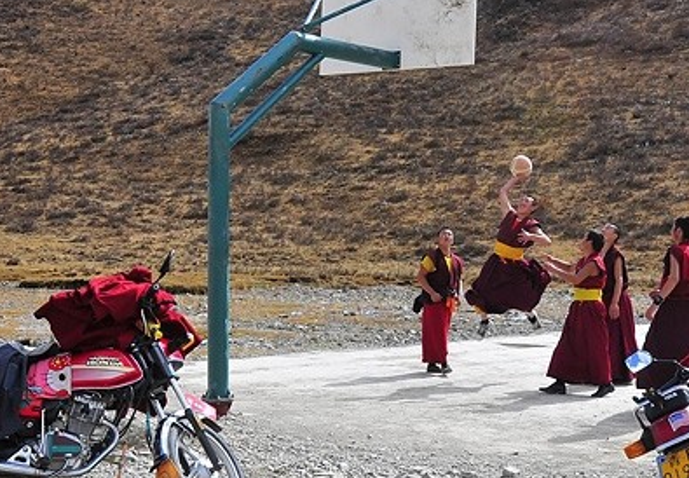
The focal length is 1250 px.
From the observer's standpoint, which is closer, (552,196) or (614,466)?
(614,466)

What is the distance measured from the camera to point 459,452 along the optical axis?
8993 millimetres

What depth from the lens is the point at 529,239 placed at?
13.7 meters

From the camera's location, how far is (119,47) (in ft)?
259

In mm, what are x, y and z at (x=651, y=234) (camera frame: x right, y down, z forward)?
(10204, -146, 41102)

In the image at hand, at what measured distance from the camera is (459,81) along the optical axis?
60.2 m

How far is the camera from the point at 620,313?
12.0 meters

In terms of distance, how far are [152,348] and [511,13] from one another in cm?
6149

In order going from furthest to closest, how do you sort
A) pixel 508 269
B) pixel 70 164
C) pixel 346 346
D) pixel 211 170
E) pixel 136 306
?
pixel 70 164, pixel 346 346, pixel 508 269, pixel 211 170, pixel 136 306

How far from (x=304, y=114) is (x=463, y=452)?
5335 cm

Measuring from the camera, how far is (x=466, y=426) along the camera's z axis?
10129 millimetres

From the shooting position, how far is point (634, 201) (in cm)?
4421

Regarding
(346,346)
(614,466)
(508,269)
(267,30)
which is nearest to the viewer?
(614,466)

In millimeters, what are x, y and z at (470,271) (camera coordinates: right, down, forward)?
(3543, 910, 35021)

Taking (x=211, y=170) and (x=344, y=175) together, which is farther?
(x=344, y=175)

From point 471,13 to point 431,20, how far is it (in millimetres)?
407

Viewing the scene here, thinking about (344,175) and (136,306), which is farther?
(344,175)

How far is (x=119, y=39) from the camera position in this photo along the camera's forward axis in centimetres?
8058

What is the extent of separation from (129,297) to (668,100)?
48.0 metres

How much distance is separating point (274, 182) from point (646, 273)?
24.4 metres

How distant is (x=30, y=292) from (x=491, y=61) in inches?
1410

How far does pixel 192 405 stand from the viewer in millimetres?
6963

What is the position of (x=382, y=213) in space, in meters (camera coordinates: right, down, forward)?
(1.47, -0.96, 47.52)
